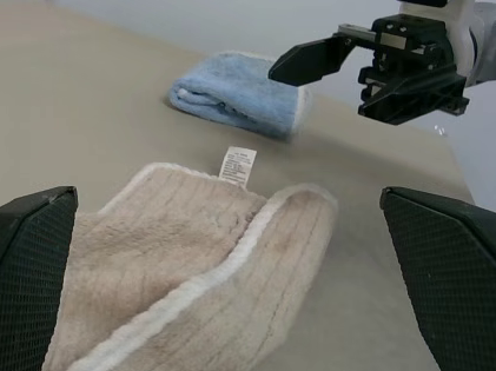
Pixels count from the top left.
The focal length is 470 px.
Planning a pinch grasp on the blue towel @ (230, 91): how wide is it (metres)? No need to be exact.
Best guess: 0.14m.
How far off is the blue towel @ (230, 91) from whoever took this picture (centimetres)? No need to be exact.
Looks like 51cm.
